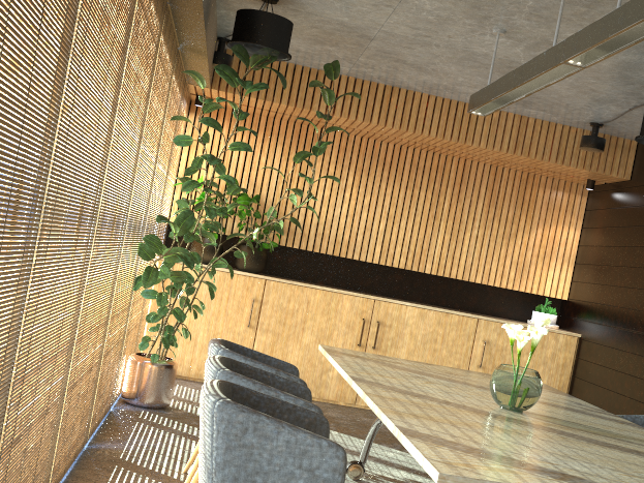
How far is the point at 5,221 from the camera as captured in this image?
113 inches

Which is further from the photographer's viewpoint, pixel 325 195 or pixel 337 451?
pixel 325 195

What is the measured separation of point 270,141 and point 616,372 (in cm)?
473

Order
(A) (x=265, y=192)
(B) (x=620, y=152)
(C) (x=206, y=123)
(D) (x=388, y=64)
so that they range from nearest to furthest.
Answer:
(C) (x=206, y=123), (D) (x=388, y=64), (B) (x=620, y=152), (A) (x=265, y=192)

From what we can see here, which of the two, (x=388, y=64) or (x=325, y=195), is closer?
(x=388, y=64)

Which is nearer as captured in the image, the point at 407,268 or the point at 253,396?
the point at 253,396

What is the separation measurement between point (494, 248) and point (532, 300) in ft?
2.83

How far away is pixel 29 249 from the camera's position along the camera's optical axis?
3.42 meters

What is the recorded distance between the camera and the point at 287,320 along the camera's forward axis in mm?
10136

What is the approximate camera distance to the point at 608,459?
12.9 ft

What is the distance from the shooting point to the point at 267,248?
10.4 meters

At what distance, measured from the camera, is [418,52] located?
807 cm

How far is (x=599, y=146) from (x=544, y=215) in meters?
1.80

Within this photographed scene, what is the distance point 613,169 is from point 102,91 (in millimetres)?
7064

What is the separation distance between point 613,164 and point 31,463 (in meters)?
7.59

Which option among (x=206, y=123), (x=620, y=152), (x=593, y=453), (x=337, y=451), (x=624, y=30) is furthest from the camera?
(x=620, y=152)

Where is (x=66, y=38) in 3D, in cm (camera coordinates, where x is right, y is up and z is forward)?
(-89, 70, 330)

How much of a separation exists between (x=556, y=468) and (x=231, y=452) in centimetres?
130

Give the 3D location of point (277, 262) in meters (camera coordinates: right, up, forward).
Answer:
(-0.52, -0.25, 10.93)

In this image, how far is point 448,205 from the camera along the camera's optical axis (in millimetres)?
10943

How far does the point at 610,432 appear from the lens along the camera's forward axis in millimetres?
4841

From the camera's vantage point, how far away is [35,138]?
3095 millimetres

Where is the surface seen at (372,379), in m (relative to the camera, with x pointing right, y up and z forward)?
(0.30, -0.80, 5.32)
